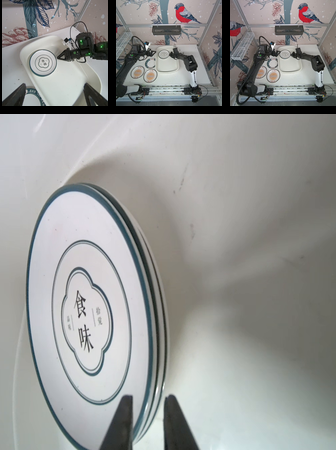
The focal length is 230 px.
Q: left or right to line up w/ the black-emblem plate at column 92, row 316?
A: left
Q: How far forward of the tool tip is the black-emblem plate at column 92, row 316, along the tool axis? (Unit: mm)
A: 76
